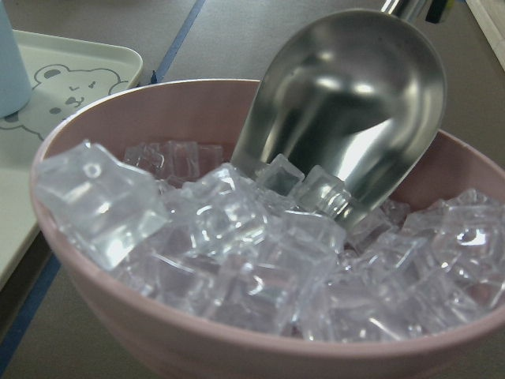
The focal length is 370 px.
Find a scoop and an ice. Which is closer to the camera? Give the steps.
Scoop: pixel (349, 102), depth ~ 18.3 cm
Ice: pixel (104, 201), depth ~ 14.0 cm
Compare the depths: 14.0 < 18.3
Closer: ice
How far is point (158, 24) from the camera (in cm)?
41.4
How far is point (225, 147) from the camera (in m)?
0.24
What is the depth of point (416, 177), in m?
0.20
